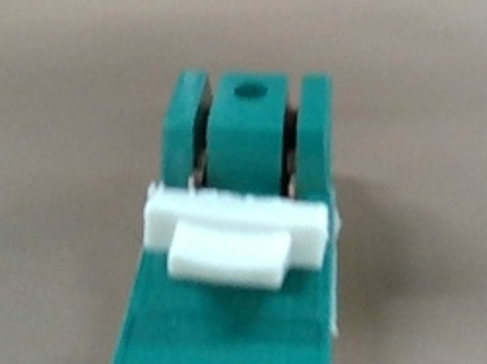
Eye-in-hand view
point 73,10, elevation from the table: 0.0 cm
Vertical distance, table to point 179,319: 3.0 cm
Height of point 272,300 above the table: 3.0 cm
